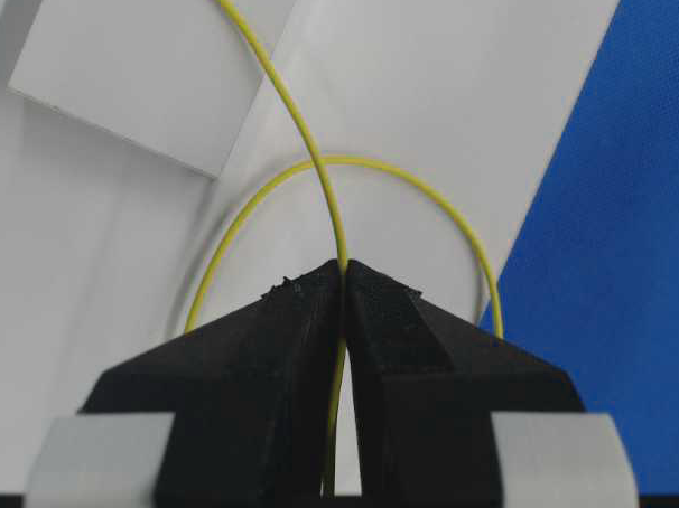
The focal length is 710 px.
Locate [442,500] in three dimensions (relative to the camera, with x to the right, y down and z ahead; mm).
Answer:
(9, 22, 64)

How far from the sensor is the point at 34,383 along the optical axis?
198mm

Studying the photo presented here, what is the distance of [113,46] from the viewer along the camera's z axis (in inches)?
6.80

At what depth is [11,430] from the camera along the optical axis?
0.652ft

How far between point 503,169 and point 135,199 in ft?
0.353

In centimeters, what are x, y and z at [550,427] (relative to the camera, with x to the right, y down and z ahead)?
(2.1, 1.7, 7.0)

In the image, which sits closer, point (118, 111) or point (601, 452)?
point (601, 452)

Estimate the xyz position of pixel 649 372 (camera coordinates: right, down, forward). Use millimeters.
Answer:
(106, 40, 243)

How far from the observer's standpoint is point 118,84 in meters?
0.174

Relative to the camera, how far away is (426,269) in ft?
0.705

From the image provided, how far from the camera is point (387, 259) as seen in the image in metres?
0.212

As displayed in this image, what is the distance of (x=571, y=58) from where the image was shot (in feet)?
0.692

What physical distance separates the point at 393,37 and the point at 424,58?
0.035ft

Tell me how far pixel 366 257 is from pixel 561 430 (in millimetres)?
143

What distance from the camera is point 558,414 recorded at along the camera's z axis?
7.2cm

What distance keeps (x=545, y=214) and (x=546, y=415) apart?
6.57 inches

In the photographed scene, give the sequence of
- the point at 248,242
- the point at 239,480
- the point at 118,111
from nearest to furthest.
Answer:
1. the point at 239,480
2. the point at 118,111
3. the point at 248,242

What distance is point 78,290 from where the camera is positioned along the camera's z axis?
19.6 centimetres

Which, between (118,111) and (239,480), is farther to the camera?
(118,111)

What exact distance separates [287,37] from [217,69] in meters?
0.025

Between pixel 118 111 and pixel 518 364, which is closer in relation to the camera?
pixel 518 364

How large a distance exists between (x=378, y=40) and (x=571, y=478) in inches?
6.24

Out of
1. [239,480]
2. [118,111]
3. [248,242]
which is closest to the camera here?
[239,480]
